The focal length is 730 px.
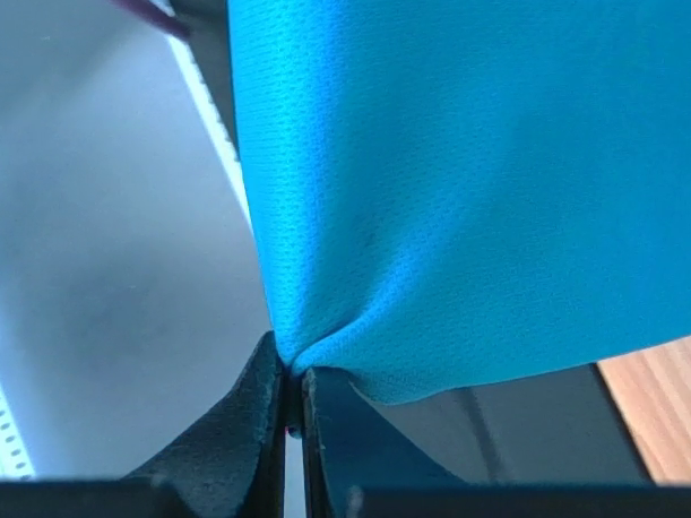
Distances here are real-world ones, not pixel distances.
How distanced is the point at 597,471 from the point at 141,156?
0.27m

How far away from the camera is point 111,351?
0.46 meters

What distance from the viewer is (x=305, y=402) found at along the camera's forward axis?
3.90 inches

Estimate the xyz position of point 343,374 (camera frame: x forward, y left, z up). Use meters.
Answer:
(0.118, 0.001, -0.018)

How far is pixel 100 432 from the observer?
48.3cm

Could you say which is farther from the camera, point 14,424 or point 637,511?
point 14,424

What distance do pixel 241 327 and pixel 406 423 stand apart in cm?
10.4

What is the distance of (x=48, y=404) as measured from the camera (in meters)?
0.52

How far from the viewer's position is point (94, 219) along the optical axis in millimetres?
433

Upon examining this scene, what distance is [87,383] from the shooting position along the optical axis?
1.576ft

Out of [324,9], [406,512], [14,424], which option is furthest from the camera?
[14,424]

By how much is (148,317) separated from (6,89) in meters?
0.18

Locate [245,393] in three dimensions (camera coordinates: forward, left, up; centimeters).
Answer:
(10.3, 1.4, -1.9)

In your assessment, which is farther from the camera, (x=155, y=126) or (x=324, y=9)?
(x=155, y=126)

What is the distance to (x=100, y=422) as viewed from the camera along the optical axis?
481 mm

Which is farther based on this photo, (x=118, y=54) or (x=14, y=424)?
(x=14, y=424)

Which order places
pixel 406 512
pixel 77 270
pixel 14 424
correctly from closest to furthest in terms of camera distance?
pixel 406 512 < pixel 77 270 < pixel 14 424

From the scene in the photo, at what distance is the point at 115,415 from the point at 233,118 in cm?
22.9

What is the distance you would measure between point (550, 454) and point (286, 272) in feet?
0.68

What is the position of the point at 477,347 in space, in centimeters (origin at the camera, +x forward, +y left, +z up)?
(13.5, -2.4, -1.6)

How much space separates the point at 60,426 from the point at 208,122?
0.932 ft

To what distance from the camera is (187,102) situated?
1.186 feet

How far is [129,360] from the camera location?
1.459 feet
